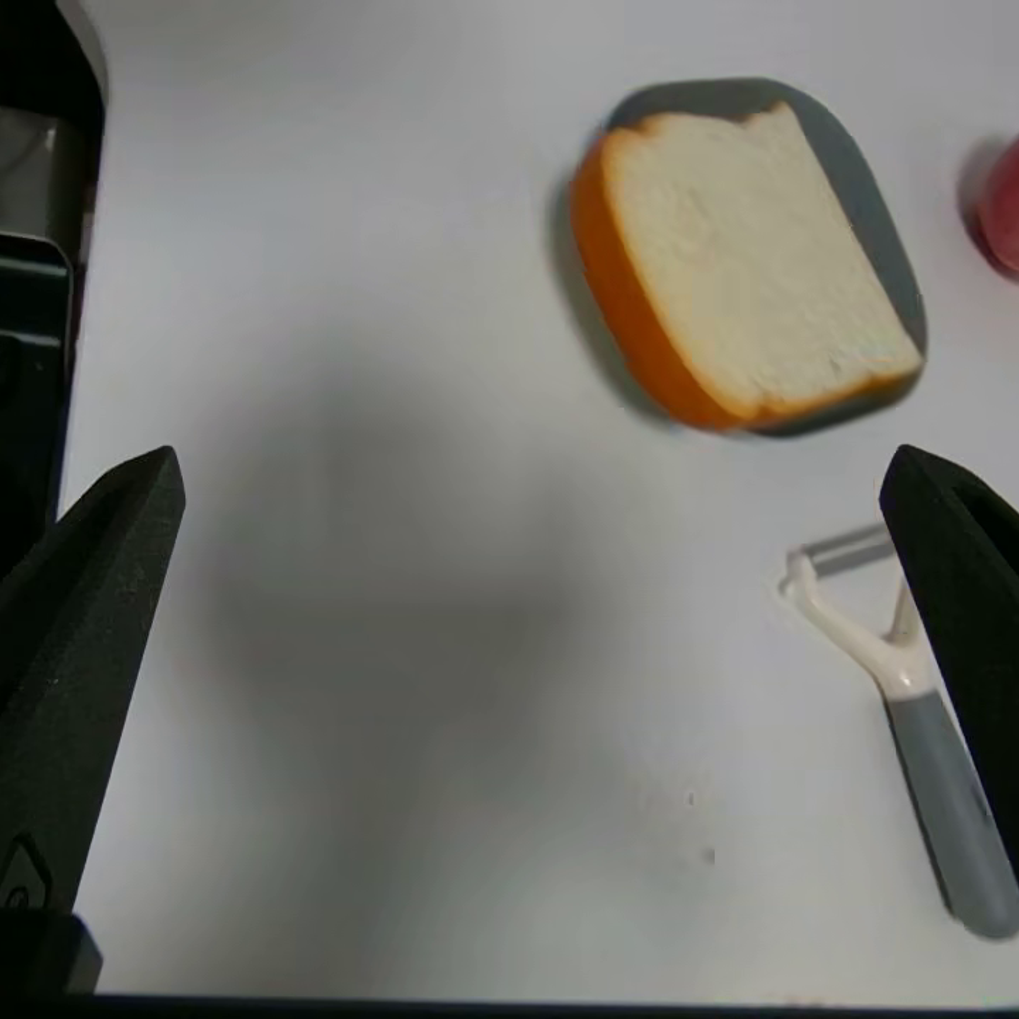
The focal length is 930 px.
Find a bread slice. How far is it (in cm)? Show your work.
Position in the image: (735, 288)
Edge pixels: (647, 119), (804, 415)
Apparent size = √((804 - 647)² + (415 - 119)²) = 335 px
Real size ≈ 11.3 cm
Distance from the camera = focal length × real size / apparent size = 930 × 11.3 / 335 = 31.4 cm
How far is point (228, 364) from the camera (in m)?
0.269
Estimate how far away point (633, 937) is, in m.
0.289
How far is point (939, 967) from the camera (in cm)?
33.3
